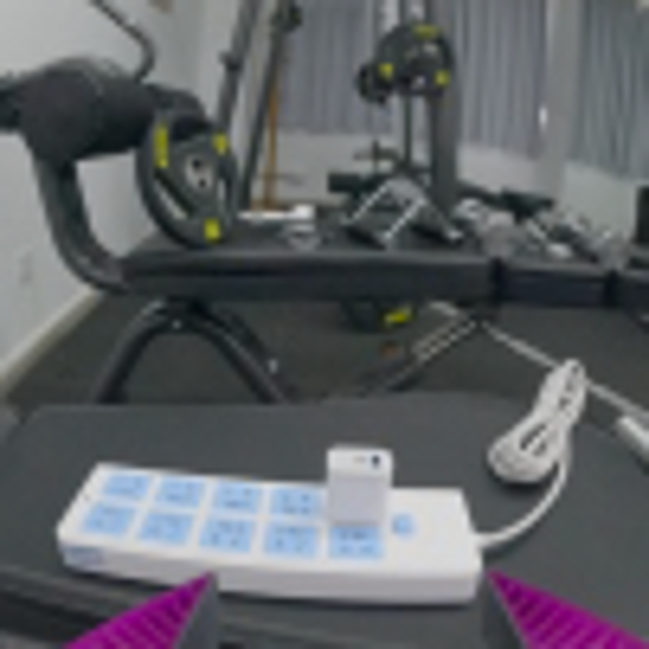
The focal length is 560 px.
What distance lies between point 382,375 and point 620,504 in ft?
2.311

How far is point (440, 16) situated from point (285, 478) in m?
2.123

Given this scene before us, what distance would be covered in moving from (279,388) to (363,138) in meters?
3.590

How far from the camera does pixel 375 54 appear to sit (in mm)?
2107

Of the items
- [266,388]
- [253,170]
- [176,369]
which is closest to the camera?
[266,388]

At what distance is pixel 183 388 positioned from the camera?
1737mm

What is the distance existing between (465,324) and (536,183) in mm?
3843

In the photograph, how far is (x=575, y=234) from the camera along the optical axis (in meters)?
1.093

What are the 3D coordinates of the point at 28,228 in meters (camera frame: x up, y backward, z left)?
(0.334, -1.656, 0.976)

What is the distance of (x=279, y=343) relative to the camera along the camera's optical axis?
2070 millimetres

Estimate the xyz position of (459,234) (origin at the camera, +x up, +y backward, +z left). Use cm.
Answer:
(17.3, -103.7, -25.3)

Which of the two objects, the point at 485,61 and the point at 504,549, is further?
the point at 485,61

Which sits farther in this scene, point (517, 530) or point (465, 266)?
point (465, 266)

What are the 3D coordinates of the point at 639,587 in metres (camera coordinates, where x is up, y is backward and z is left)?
(-0.202, -0.352, -0.245)

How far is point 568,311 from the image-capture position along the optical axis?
273.5 centimetres

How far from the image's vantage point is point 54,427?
0.527m

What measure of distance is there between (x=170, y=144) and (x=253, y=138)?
2779 millimetres

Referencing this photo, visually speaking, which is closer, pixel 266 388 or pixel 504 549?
pixel 504 549

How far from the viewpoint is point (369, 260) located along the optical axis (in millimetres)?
936

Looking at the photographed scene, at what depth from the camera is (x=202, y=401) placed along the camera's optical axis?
5.453 ft

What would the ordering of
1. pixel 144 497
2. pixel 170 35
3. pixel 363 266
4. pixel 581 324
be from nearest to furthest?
pixel 144 497
pixel 363 266
pixel 581 324
pixel 170 35

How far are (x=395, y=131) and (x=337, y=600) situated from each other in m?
4.344

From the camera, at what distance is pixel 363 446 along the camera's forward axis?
52.9cm
